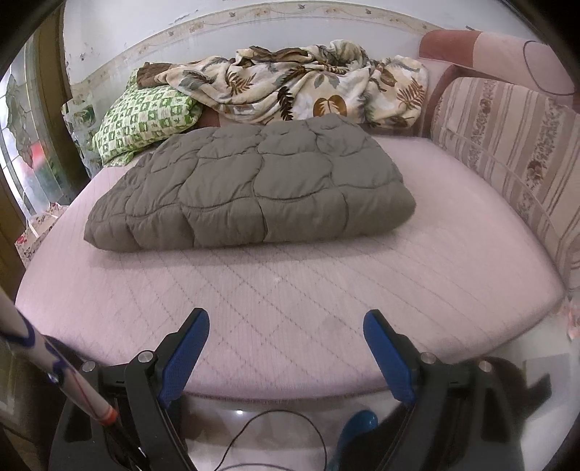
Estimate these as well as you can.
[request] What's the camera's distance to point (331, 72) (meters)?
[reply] about 0.615 m
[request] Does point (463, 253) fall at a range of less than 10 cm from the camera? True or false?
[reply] false
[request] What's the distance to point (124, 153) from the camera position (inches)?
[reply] about 26.0 in
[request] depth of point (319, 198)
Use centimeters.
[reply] about 25.1 cm
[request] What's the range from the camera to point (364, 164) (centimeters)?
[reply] about 27.9 cm
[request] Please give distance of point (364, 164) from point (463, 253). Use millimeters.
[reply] about 210 mm
